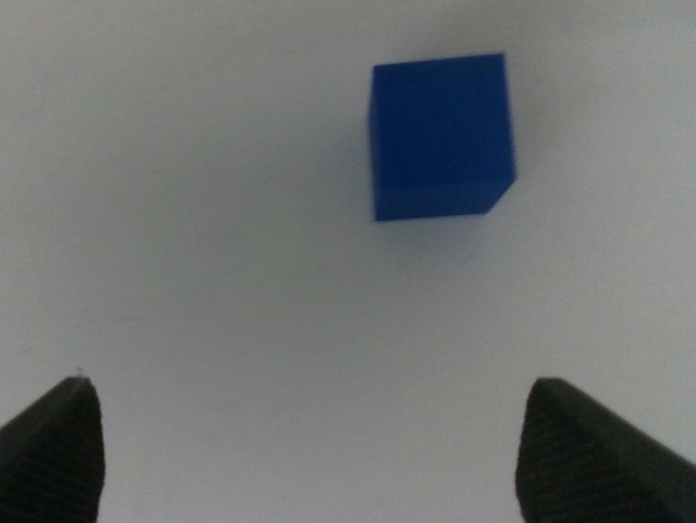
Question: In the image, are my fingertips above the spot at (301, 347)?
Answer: No.

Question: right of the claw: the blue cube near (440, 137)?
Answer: Yes.

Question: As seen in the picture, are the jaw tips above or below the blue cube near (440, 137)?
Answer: Below.

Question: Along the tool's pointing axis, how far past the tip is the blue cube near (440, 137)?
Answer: Approx. 6.0 in.

